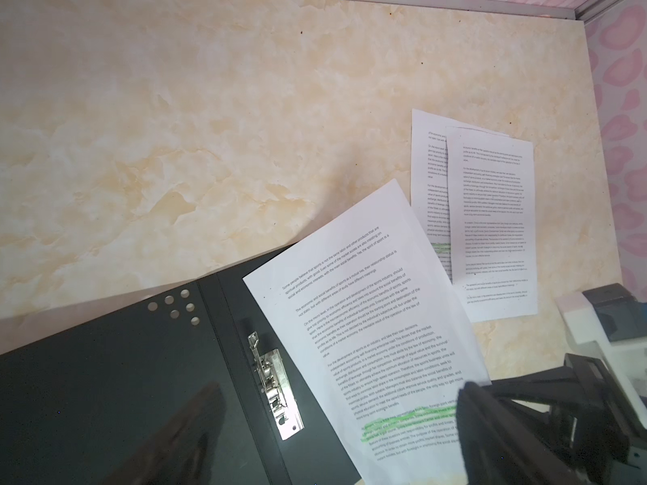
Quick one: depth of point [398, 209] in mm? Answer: 273 mm
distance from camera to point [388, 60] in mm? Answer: 391 mm
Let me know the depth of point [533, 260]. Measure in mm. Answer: 481 mm
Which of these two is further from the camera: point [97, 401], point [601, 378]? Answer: Point [97, 401]
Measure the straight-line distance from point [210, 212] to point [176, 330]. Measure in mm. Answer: 121 mm
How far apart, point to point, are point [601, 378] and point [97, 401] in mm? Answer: 460 mm
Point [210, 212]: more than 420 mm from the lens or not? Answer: No
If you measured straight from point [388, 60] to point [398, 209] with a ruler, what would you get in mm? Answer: 249 mm
